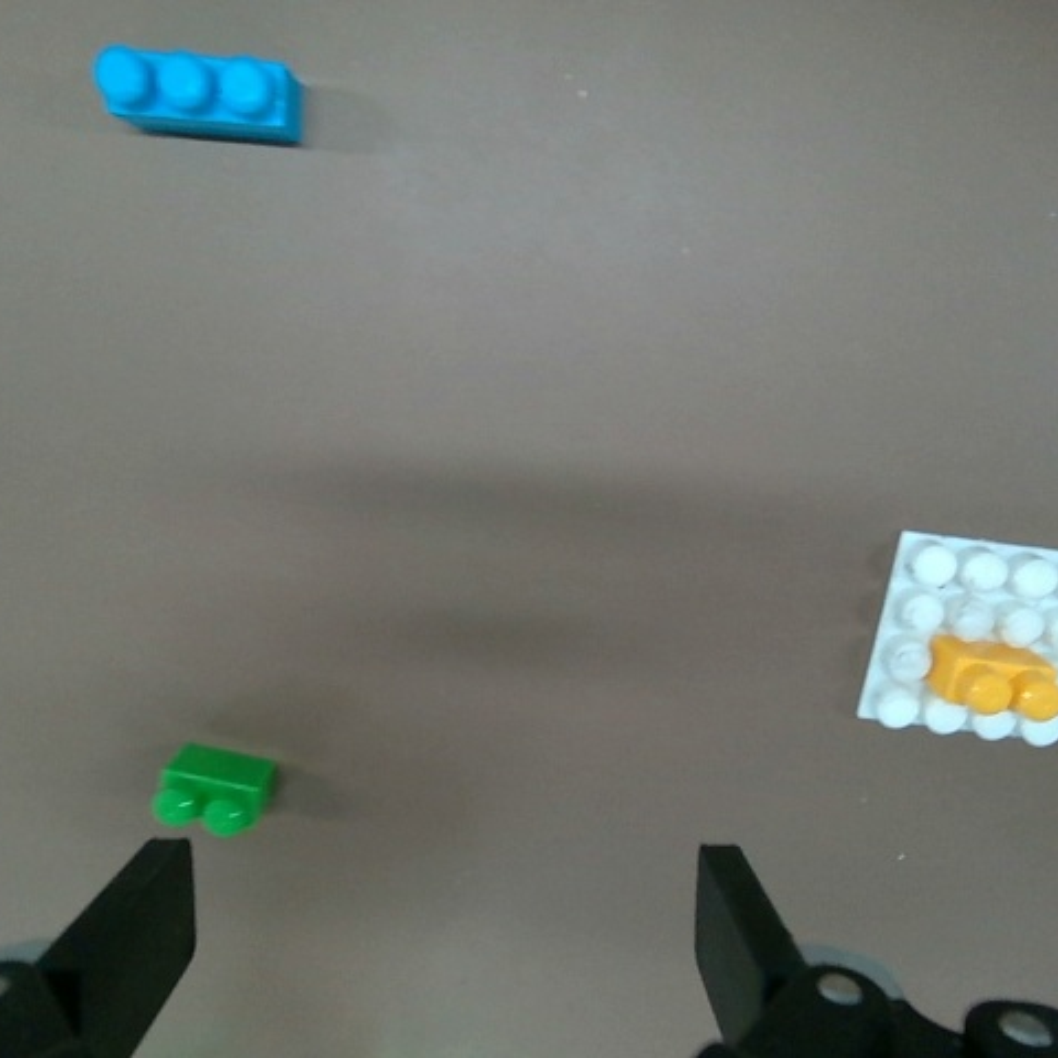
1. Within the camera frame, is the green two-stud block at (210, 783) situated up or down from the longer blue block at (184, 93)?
Down
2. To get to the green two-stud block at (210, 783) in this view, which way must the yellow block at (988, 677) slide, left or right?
Left
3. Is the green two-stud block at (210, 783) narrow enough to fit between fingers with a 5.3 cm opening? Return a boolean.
False
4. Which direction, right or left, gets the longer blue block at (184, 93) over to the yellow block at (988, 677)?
Right
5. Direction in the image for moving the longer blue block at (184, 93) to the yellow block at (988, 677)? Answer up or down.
Down
